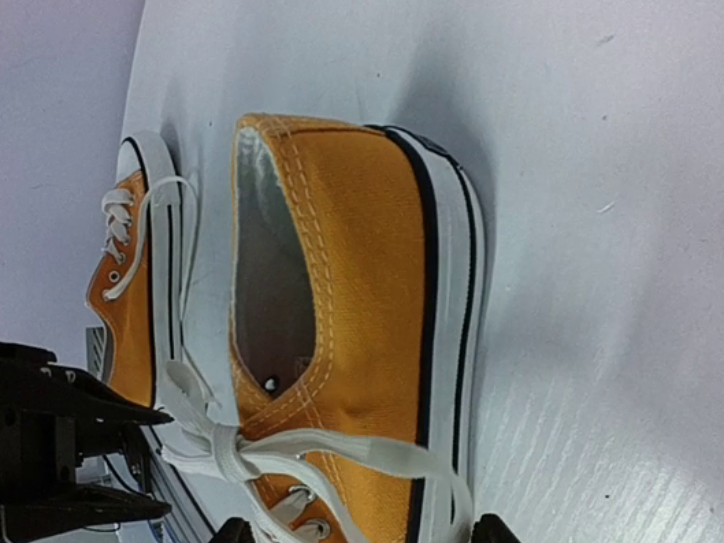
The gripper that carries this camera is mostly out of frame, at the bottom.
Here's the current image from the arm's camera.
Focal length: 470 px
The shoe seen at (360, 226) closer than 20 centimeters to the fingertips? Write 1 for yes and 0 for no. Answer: 1
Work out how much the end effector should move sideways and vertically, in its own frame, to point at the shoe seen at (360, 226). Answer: left: 0.3 centimeters; up: 5.1 centimeters
